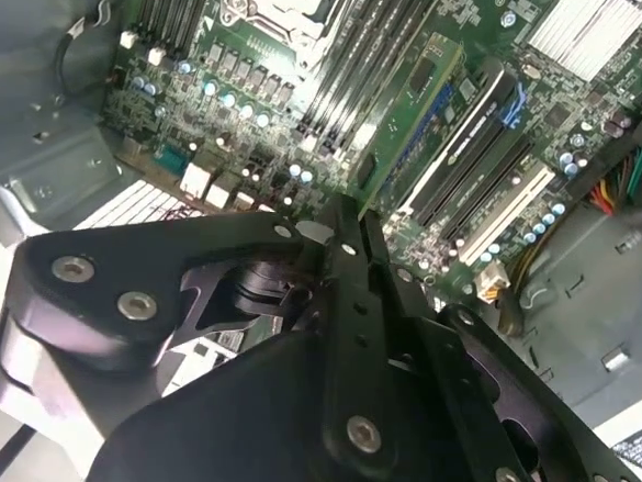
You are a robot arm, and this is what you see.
### Point to the motherboard.
(247, 115)

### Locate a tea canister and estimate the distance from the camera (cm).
Tea canister not found

